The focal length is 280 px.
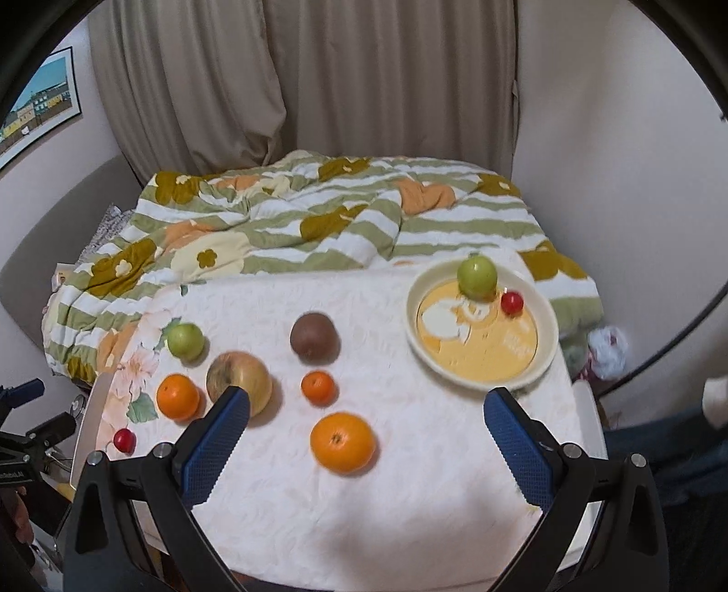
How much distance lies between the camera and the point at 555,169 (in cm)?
81.6

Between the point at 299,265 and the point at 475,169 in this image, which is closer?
the point at 299,265

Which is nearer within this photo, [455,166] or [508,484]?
[508,484]

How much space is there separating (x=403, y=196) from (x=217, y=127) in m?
1.010

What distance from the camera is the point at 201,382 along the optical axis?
1.001 ft

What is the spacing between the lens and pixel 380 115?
3.863 feet

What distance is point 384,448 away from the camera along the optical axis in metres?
0.247

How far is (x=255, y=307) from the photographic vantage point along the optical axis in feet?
1.269

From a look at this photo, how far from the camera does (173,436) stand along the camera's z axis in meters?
0.252

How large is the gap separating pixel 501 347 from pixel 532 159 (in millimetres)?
1101

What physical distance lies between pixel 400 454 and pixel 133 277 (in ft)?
3.462

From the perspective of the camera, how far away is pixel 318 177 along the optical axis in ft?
3.556

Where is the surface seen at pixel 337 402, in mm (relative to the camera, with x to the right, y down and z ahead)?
(-28, 114, 285)

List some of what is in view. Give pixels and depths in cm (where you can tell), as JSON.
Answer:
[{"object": "white bag", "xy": [606, 349]}, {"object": "cream plate", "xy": [544, 360], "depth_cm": 26.2}, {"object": "striped floral quilt", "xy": [319, 228], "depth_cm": 78.5}, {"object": "red tomato", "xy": [511, 302], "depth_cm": 32.9}, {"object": "green apple", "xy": [477, 276], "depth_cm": 33.7}]

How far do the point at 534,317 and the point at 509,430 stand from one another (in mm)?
303

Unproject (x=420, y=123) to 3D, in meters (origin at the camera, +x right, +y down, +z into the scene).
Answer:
(0.280, -0.866, 1.193)

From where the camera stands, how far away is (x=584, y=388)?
0.228 meters
